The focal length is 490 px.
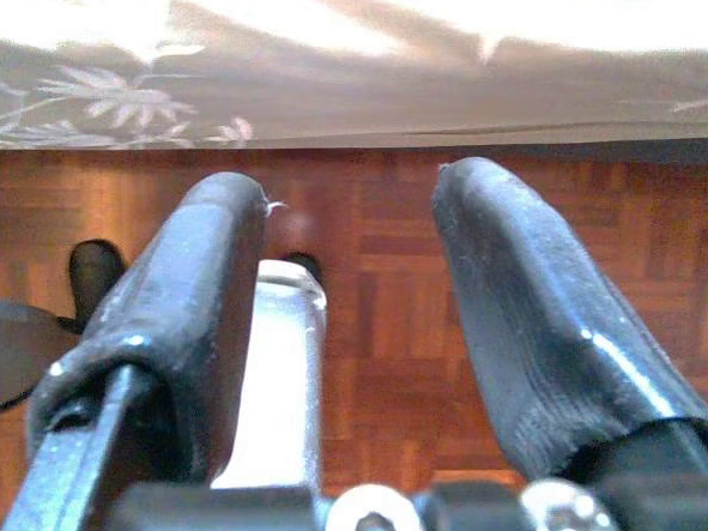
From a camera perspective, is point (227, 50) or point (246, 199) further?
point (227, 50)

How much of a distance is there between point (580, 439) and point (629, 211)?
80.6 centimetres

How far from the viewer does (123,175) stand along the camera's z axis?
2.171 feet

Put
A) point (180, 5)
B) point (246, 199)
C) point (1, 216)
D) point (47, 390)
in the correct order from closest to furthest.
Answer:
point (47, 390) → point (246, 199) → point (180, 5) → point (1, 216)

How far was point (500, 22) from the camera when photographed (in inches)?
10.01

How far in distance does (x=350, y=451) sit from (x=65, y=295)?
0.508 meters

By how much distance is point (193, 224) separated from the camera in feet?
0.229

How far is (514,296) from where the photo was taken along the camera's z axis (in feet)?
0.217

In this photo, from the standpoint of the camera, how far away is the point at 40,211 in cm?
66.7

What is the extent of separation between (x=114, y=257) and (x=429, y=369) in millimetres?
494

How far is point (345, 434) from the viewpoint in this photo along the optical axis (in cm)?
80.0

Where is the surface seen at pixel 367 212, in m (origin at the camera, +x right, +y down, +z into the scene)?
(0.019, -0.078, 0.710)

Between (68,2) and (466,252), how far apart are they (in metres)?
0.266

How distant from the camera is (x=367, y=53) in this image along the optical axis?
0.875 feet

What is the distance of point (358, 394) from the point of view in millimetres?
784

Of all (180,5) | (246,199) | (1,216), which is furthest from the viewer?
(1,216)

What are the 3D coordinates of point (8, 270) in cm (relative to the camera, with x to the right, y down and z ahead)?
(-50.1, 0.7, 68.6)

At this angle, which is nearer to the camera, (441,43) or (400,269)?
(441,43)

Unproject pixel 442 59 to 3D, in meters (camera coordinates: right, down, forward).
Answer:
(0.050, -0.117, 0.272)

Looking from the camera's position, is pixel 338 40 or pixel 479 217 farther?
pixel 338 40

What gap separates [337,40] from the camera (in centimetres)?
26.0

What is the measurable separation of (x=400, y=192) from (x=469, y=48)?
44.1 cm

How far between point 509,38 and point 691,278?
72.2 centimetres
